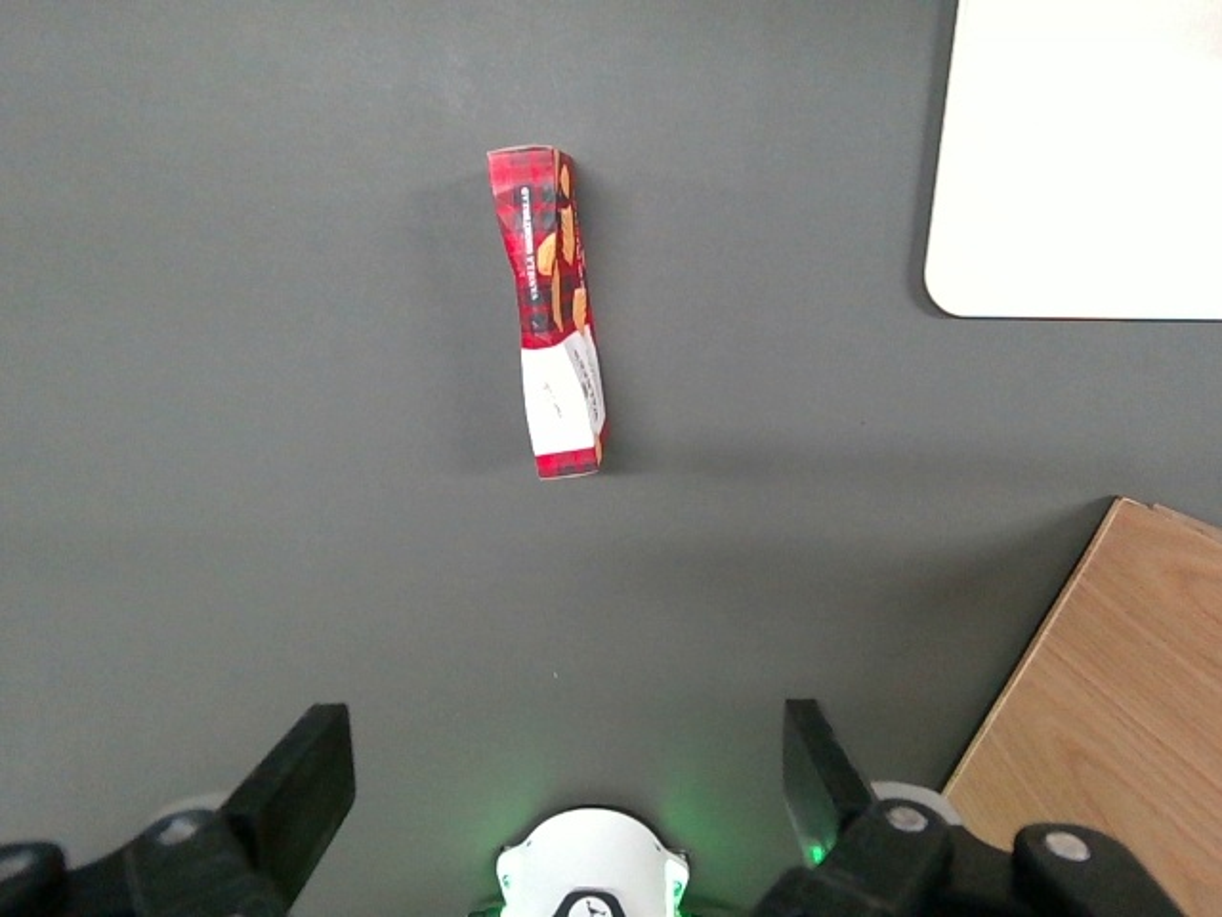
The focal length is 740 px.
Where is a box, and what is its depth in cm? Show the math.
Location: (527, 176)
Edge pixels: (527, 147), (571, 475)
Size in the image = sqrt((571 - 527)**2 + (475 - 147)**2) = 331 px
Real size ~ 21.6 cm
Depth = focal length * real size / size in the image = 740 * 21.6 / 331 = 48.3 cm
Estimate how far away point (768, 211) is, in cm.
54.7
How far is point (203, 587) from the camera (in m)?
0.65
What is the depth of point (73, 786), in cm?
71.8
